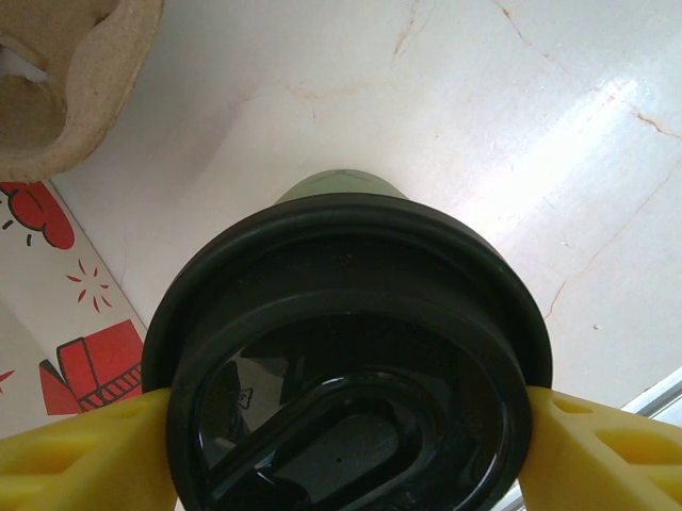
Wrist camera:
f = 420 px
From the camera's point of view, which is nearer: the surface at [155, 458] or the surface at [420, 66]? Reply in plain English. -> When the surface at [155, 458] and the surface at [420, 66] are compared by distance to the camera, the closer is the surface at [155, 458].
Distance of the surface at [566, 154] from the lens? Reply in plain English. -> The depth of the surface at [566, 154] is 17.9 centimetres.
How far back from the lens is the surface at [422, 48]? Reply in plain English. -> From the look of it, the surface at [422, 48] is 16.4 centimetres from the camera.
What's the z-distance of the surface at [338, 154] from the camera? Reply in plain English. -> The surface at [338, 154] is at a depth of 18.0 centimetres.
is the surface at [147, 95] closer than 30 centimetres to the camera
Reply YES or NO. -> YES.
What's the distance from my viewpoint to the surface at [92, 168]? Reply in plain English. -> From the lens, the surface at [92, 168] is about 18.3 centimetres away.
